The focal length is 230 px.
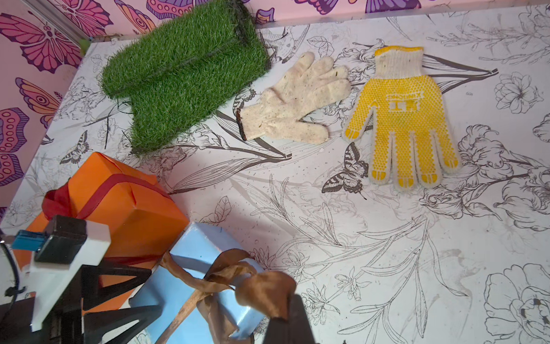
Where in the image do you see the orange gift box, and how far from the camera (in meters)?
(134,197), 0.329 meters

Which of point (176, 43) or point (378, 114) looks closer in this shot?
point (378, 114)

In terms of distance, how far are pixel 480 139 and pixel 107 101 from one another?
2.498 ft

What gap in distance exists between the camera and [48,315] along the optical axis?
227 mm

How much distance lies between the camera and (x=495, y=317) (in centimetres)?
24.9

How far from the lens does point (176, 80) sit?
1.711 ft

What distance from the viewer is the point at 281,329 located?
7.4 centimetres

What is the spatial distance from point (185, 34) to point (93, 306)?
1.563 feet

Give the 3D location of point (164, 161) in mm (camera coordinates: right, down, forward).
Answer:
(-220, -20, 476)

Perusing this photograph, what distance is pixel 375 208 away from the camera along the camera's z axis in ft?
1.072

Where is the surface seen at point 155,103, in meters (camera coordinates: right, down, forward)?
(-0.257, -0.138, 0.518)

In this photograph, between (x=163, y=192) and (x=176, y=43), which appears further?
(x=176, y=43)

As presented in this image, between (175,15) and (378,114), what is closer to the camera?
(378,114)

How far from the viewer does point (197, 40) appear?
0.489 m

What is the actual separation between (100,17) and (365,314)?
0.898 meters

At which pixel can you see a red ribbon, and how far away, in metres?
[57, 201], 0.348 metres

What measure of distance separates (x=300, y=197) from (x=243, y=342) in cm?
19.6

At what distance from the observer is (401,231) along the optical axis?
30.7 cm

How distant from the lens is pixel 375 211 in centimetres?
32.6
